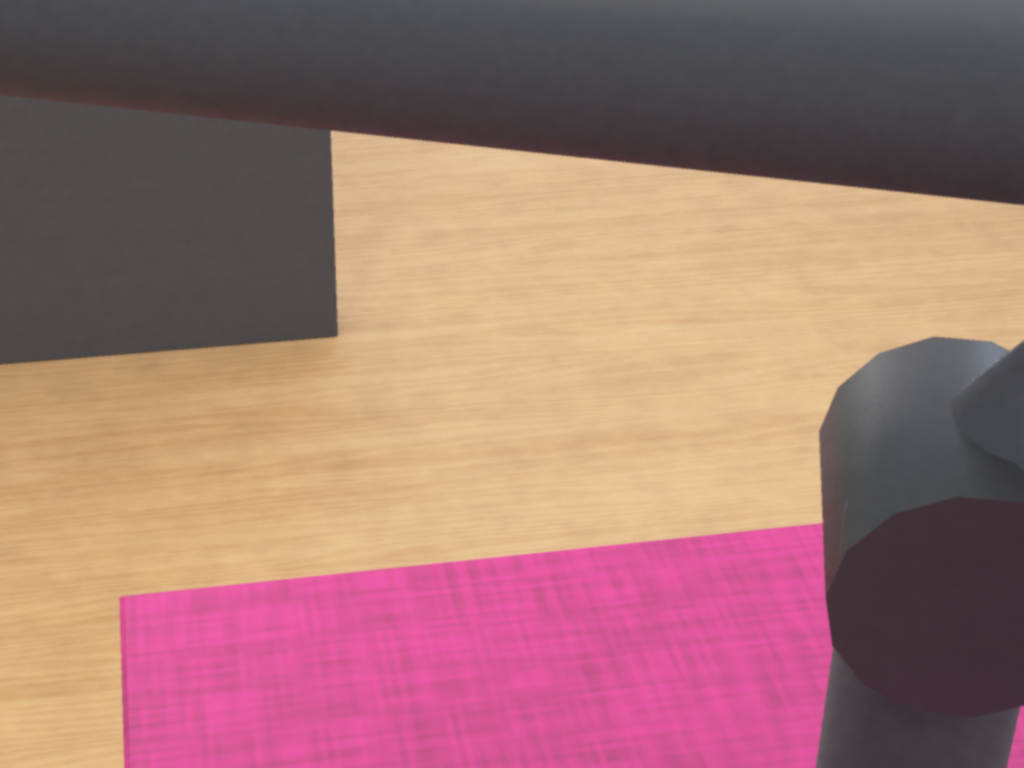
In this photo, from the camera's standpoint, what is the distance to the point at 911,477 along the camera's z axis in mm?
353

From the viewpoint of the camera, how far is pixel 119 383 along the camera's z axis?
2.410 metres

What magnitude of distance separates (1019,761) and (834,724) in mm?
188

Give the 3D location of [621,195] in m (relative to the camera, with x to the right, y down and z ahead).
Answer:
(0.170, -0.293, 2.896)

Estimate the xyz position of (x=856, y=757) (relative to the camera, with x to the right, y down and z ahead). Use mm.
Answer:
(73, 80, 397)

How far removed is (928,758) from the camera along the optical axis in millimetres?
388

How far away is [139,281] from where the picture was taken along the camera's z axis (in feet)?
7.915

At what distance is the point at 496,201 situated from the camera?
2870 millimetres

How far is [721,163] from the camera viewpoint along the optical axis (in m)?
0.369

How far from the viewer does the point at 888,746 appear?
1.279 ft

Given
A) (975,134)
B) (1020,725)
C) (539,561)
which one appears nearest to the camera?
(975,134)

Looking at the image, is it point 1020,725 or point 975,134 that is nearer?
point 975,134

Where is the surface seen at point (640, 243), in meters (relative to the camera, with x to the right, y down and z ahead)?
(0.190, -0.208, 2.763)

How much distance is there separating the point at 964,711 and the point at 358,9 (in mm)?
188

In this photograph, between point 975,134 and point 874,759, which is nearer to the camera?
point 975,134

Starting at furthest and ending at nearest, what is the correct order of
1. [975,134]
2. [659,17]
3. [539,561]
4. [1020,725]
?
[539,561], [1020,725], [659,17], [975,134]

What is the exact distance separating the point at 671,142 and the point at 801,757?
261 mm

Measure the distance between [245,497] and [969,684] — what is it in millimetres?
1884

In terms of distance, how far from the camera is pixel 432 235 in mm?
2772

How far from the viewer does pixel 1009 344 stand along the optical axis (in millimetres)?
2537

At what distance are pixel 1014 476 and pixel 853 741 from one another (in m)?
0.079

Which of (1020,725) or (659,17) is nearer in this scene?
(659,17)

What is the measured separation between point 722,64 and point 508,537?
1809mm
